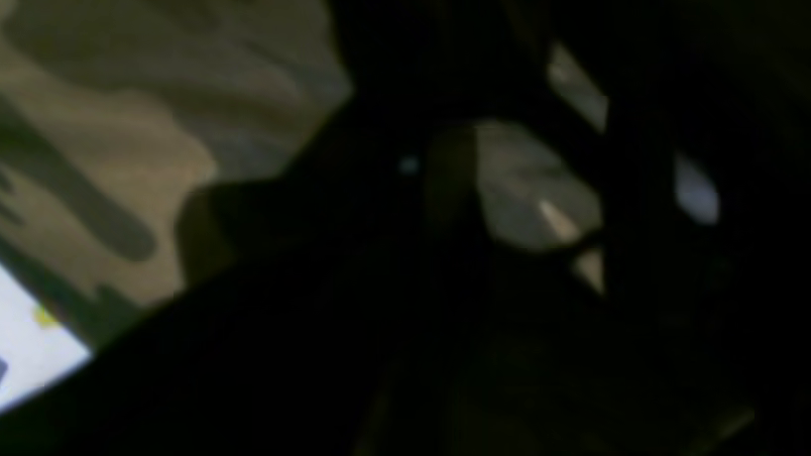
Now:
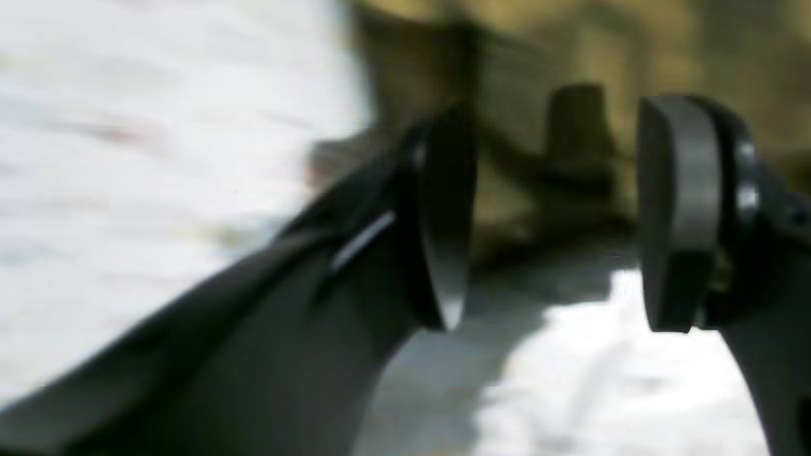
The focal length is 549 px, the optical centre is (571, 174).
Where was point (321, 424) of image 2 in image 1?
on the gripper
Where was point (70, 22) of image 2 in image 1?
out of view
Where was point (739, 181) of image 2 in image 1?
moved
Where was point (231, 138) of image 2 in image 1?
out of view
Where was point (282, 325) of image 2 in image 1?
on the gripper
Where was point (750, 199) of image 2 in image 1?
moved
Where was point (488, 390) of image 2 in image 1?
out of view
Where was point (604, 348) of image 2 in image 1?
out of view
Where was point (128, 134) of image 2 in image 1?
out of view
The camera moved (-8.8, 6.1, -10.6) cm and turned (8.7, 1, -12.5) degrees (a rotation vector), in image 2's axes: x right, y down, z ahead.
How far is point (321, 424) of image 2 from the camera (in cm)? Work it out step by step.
In image 1: it moves with the camera, so can't triangulate
Depth by eye ≈ 7.5 cm
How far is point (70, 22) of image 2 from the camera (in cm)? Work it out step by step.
In image 1: out of view, so can't triangulate
Depth by eye ≈ 20.9 cm
